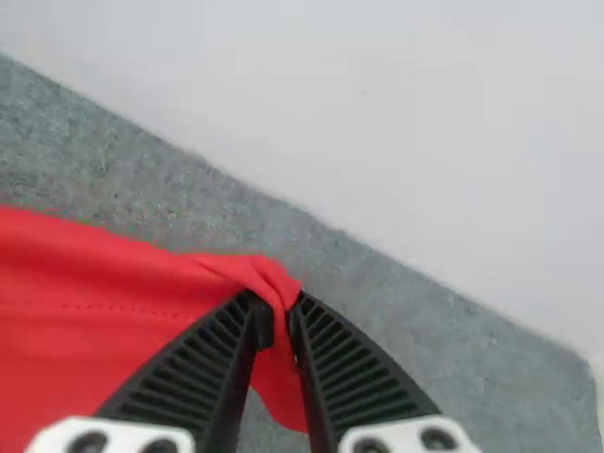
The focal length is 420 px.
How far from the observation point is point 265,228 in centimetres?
37.3

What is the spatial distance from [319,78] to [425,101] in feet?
0.267

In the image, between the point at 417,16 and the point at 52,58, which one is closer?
the point at 417,16

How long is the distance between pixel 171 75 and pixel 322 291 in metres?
0.212

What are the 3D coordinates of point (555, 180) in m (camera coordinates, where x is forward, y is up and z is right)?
(0.358, 0.039, 0.205)

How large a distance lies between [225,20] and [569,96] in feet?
0.817

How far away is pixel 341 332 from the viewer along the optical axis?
0.110 meters

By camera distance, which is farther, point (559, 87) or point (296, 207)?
point (296, 207)

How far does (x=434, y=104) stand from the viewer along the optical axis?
1.056 feet

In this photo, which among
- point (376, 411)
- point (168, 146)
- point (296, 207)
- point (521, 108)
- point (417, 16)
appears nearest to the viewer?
point (376, 411)

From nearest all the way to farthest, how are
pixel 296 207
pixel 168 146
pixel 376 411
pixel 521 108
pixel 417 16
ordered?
pixel 376 411
pixel 417 16
pixel 521 108
pixel 168 146
pixel 296 207

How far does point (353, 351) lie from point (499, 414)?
374mm

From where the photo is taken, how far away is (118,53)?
1.037ft

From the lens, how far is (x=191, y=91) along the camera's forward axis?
336mm

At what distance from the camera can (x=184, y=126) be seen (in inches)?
14.21

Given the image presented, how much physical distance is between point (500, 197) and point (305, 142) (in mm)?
180

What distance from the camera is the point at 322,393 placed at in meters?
0.090

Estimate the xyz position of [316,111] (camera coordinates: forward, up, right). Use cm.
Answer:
(34.1, 9.2, 0.5)

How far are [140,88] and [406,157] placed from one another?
0.222 m

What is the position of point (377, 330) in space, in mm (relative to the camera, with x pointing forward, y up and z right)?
(380, -93, 59)

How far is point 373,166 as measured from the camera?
37.1 centimetres

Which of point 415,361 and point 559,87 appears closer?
point 559,87

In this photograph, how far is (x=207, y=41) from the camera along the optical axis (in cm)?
31.0
